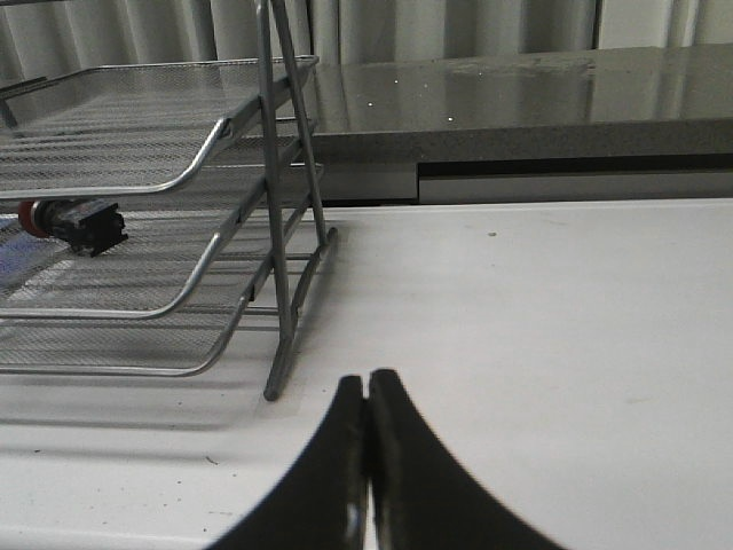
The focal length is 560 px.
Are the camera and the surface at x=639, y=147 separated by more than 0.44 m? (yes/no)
yes

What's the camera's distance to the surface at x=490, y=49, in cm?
approximately 122.5 cm

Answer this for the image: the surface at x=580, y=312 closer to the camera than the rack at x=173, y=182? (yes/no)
no

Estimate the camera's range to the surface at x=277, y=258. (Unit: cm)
approximately 42.2 cm

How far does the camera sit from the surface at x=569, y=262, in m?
approximately 0.546 m

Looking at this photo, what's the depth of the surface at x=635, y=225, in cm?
approximately 60.9 cm

